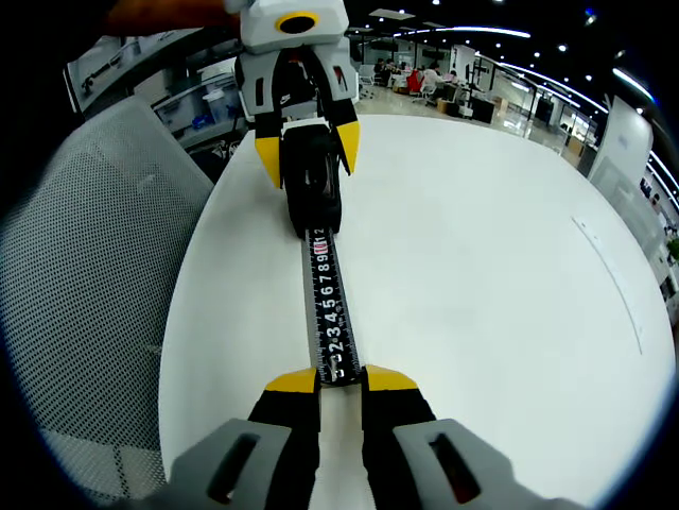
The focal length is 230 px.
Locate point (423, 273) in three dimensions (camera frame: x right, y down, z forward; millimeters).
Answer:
(64, 9, 172)

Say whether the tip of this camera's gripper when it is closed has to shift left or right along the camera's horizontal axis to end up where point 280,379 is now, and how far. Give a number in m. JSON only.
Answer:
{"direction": "left", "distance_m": 0.031}

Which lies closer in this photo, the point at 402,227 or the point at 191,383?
the point at 191,383

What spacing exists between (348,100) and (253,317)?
0.189 meters

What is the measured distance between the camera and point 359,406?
0.112 m

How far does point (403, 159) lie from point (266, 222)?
8.61 inches

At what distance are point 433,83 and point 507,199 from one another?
497.9 centimetres

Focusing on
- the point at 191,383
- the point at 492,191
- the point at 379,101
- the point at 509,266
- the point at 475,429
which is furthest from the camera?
the point at 379,101

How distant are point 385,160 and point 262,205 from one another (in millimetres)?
184

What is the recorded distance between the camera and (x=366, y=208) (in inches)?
8.80

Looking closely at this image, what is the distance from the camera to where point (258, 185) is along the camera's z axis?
26.4cm

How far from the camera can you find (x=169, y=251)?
0.637ft

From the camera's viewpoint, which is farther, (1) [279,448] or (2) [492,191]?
(2) [492,191]

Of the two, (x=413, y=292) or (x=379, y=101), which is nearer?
(x=413, y=292)

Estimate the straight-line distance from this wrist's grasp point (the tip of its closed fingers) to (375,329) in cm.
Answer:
3.0

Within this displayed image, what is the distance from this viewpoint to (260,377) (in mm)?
123

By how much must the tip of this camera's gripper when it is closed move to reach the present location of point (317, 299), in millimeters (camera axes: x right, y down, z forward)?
(-21, -38, 20)

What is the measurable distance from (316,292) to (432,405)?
106 millimetres

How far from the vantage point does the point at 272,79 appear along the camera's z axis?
0.130 m

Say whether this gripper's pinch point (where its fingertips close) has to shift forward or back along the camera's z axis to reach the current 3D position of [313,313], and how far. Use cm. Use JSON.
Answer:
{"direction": "forward", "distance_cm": 2.7}

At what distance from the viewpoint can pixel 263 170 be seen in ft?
0.955

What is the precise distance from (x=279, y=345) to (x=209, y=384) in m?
0.060

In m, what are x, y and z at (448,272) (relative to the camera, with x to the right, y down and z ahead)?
(0.086, 0.008, 0.171)

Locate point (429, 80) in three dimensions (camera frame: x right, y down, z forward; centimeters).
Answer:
(178.5, -380.4, 326.7)

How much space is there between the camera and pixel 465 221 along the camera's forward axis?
0.212 meters

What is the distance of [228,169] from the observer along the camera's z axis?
1.010 ft

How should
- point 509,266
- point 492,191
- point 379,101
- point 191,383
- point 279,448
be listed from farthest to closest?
point 379,101, point 492,191, point 509,266, point 191,383, point 279,448
